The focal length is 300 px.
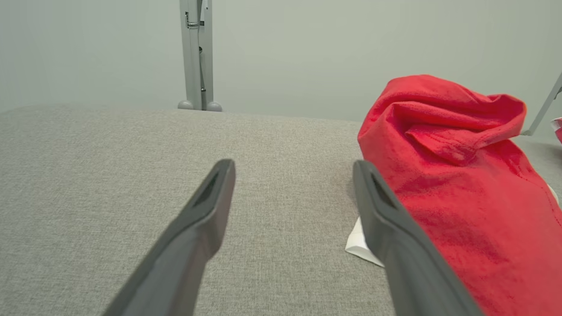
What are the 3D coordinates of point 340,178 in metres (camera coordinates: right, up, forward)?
(0.063, -0.021, 0.309)

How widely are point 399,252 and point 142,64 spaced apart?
732 mm

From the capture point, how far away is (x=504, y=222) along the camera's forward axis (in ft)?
0.638

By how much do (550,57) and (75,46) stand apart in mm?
1152

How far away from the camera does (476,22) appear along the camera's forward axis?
66.6 cm

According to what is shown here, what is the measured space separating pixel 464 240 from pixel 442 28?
2.130 feet

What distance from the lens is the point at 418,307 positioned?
61mm

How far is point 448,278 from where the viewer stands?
0.063 meters

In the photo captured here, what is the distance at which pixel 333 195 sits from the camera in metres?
0.283

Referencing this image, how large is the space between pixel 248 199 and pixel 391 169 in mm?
125

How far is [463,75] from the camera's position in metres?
0.738

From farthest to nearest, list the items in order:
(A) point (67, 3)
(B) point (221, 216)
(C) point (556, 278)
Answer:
(A) point (67, 3)
(C) point (556, 278)
(B) point (221, 216)

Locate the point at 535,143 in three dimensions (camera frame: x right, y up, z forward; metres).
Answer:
(0.416, 0.023, 0.464)

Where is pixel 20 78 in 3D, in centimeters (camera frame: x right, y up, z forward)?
(-60.9, 18.5, 66.7)

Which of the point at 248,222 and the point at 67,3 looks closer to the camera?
the point at 248,222

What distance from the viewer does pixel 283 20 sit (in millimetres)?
650

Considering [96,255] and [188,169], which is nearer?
[96,255]

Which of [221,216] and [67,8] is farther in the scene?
[67,8]

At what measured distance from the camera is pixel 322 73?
0.722 m

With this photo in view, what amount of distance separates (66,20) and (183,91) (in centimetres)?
27.7

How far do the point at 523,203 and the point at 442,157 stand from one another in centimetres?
7.0

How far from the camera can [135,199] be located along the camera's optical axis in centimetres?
25.6

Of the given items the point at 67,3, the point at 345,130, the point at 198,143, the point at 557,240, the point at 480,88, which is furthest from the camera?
the point at 480,88
